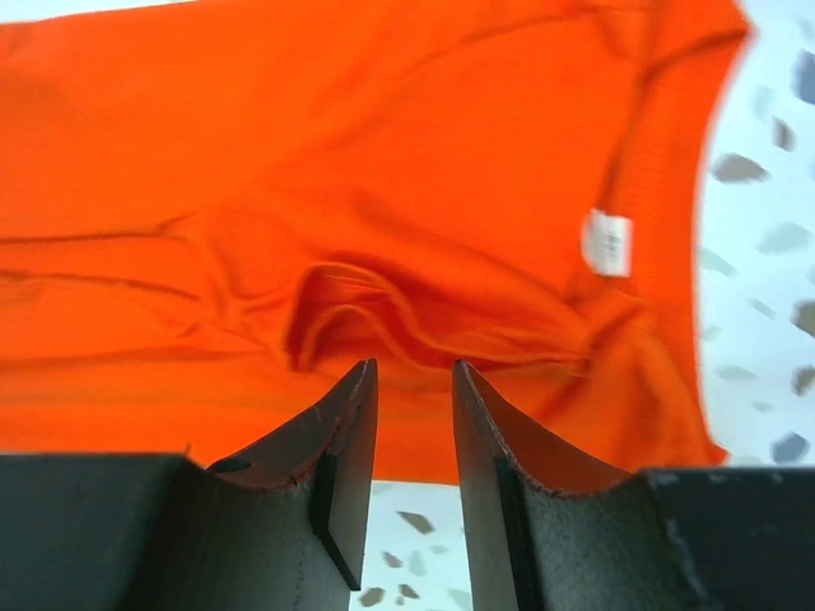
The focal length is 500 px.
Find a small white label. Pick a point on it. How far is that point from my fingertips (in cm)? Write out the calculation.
Where the fingertips would meet: at (413, 373), depth ≈ 14.9 cm
Small white label: at (606, 234), depth ≈ 21.5 cm
Forward = object depth - fingertip depth = 21.5 - 14.9 = 6.6 cm
Right of the fingertips ≈ 8.3 cm
Down from the fingertips ≈ -5.2 cm
Distance = √(forward² + right² + down²) = √(6.6² + 8.3² + (-5.2)²) = 11.8 cm
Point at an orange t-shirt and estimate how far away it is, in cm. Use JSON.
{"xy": [261, 196], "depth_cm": 22.7}
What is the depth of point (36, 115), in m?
0.240
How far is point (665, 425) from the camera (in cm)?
19.6
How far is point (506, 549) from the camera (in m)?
0.061
